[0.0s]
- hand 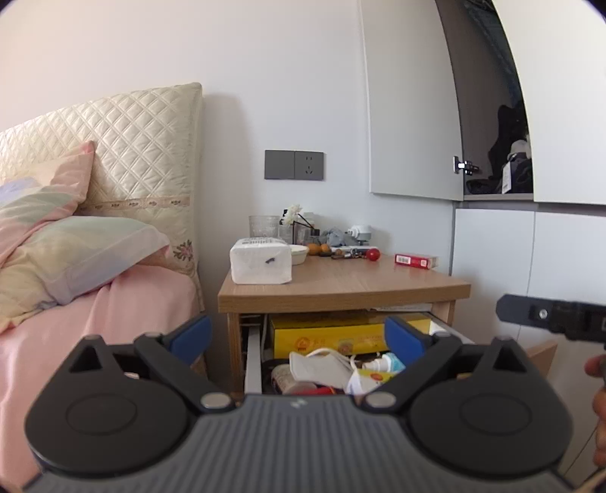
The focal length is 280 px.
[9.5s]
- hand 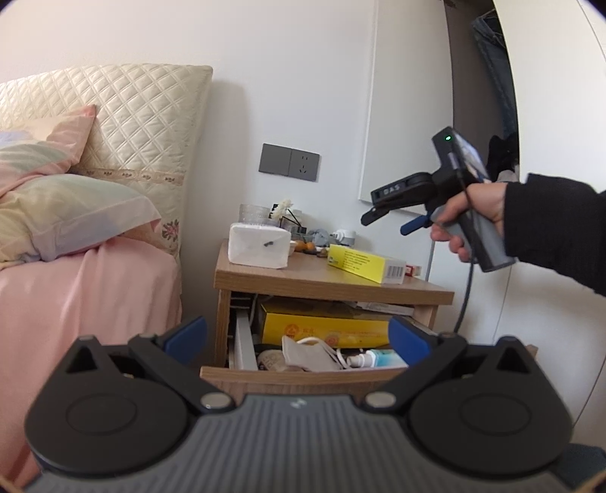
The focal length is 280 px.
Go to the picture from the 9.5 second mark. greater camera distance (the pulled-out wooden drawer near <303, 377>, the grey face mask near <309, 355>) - The grey face mask
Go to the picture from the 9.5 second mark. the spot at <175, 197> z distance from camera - 62.8cm
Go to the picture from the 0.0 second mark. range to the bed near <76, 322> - 25.0cm
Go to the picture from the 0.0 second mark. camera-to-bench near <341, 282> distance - 43.2cm
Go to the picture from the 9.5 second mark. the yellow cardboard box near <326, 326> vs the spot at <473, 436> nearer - The spot at <473, 436>
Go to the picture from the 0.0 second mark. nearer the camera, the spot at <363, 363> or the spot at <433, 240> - The spot at <363, 363>
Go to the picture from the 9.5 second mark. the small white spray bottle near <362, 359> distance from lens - 40.4cm
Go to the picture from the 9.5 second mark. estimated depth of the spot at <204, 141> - 73.1cm
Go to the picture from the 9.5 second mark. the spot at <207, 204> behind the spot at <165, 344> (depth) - 66.4cm
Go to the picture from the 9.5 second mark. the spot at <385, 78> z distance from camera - 80.3cm
